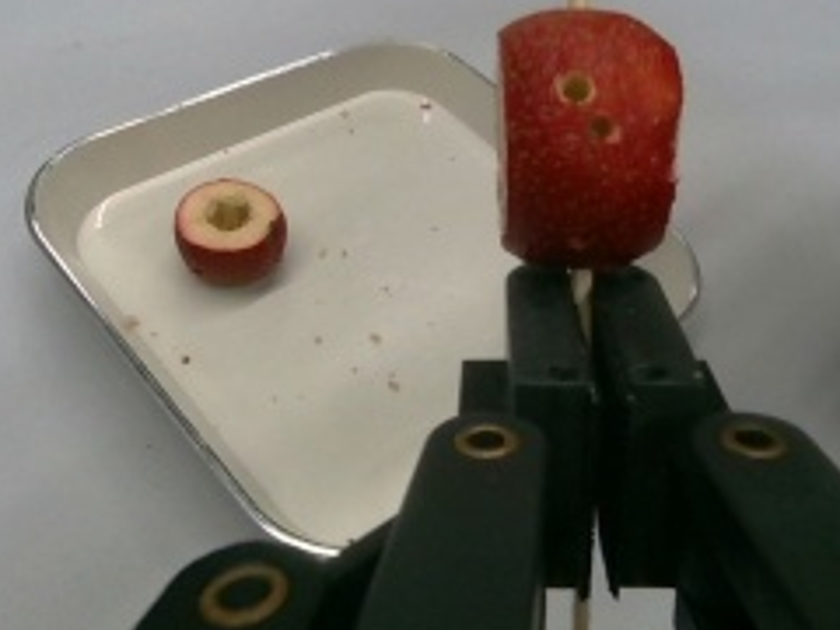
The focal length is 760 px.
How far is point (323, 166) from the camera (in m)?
0.25
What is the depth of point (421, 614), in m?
0.05
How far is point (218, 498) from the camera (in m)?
0.18
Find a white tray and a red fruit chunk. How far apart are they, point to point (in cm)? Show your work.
White tray: at (299, 369), depth ≈ 19.9 cm
Red fruit chunk: at (586, 64), depth ≈ 8.7 cm
Offset across the image ≈ 7.9 cm
Depth offset = 19.9 - 8.7 = 11.2 cm
Distance = sqrt(offset across the image^2 + depth offset^2) = sqrt(7.9^2 + 11.2^2) = 13.7 cm
